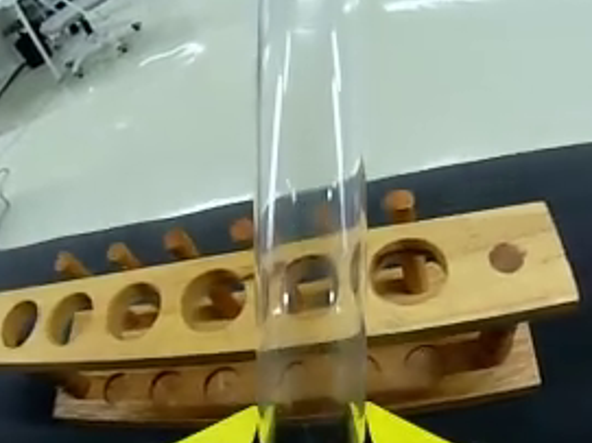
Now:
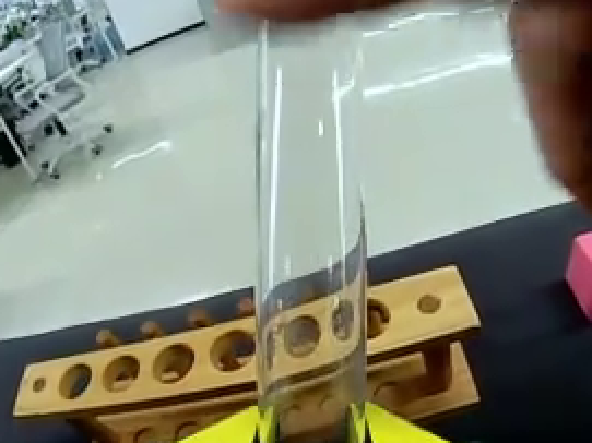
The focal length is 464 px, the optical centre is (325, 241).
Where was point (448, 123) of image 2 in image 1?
[493, 40]
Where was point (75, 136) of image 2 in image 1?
[101, 34]
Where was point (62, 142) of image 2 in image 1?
[88, 41]
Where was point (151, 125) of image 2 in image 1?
[181, 24]
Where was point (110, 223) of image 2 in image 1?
[133, 122]
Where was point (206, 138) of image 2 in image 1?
[237, 38]
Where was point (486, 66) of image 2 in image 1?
out of view
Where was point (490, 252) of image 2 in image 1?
[561, 184]
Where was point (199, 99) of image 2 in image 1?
out of view
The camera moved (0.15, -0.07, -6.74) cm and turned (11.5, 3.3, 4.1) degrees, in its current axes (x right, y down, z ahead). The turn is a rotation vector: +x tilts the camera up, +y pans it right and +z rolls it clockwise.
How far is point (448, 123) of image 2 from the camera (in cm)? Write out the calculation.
Same point in image 1: (493, 40)
Lens distortion: too large to triangulate
Estimated depth ~ 200.3 cm
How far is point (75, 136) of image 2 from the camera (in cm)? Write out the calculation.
Same point in image 1: (101, 34)
Lens distortion: too large to triangulate
Estimated depth ~ 281.4 cm
